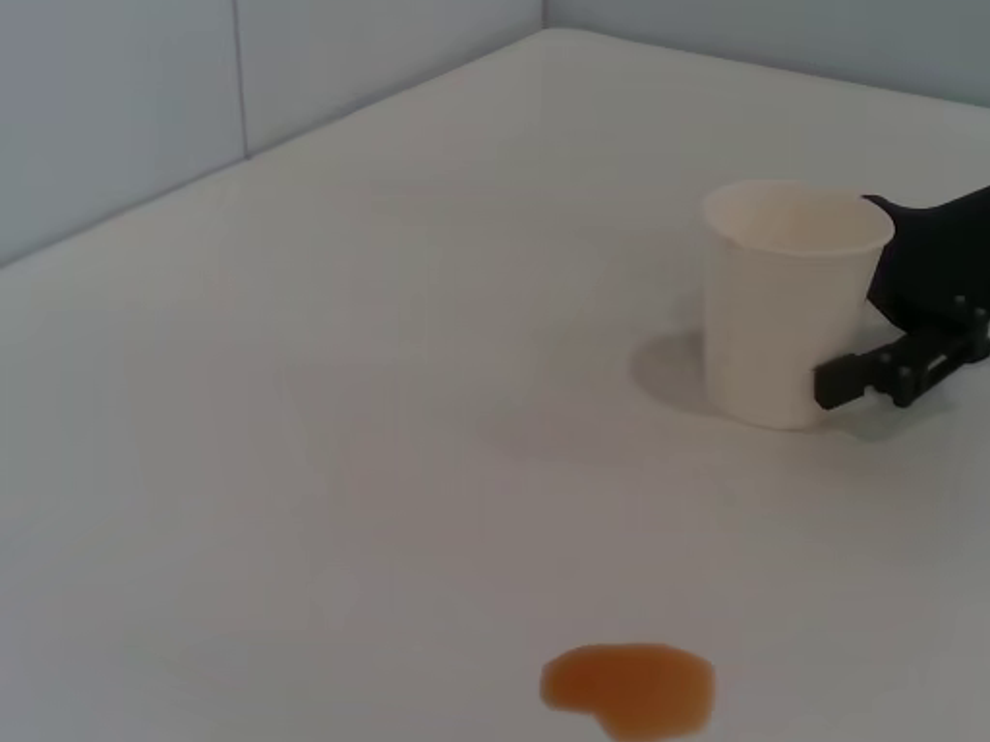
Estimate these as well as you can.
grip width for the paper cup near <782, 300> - 6 centimetres
